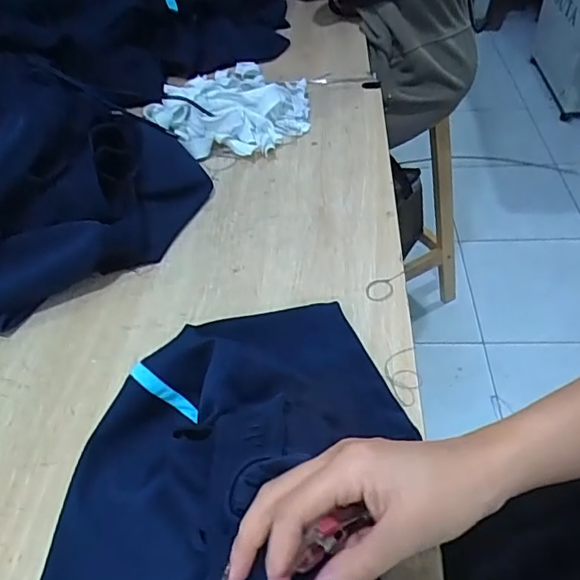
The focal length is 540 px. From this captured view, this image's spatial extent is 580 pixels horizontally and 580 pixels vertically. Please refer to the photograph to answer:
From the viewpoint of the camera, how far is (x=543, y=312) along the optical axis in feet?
4.823

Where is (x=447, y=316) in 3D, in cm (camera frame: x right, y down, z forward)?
(42.5, 7.1, 146.9)

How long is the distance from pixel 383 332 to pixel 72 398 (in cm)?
26.5

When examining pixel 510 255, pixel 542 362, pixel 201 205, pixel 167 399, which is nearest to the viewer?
pixel 167 399

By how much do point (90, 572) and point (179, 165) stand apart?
1.419 ft

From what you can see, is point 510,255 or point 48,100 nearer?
point 48,100

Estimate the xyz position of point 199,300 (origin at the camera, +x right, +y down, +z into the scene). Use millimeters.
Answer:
(-85, 10, 509)

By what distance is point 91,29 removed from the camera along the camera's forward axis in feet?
2.260

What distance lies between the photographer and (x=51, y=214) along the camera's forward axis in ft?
1.632

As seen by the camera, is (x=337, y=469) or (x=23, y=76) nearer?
(x=337, y=469)

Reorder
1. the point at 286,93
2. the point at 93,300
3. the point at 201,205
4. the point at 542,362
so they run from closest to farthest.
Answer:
the point at 93,300, the point at 201,205, the point at 286,93, the point at 542,362

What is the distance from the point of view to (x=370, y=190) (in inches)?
23.87

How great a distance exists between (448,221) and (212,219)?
0.883m

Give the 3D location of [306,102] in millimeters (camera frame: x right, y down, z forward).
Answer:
(22, -246, 714)

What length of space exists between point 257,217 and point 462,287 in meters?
1.070

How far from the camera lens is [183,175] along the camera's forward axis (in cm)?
61.6

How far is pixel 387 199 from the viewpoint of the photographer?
595 millimetres

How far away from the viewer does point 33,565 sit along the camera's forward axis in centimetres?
35.4

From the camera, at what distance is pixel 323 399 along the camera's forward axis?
1.341 feet

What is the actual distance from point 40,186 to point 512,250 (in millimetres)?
1431

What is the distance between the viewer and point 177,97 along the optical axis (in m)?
0.667

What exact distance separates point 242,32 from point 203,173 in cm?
29.5

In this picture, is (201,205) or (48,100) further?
(201,205)
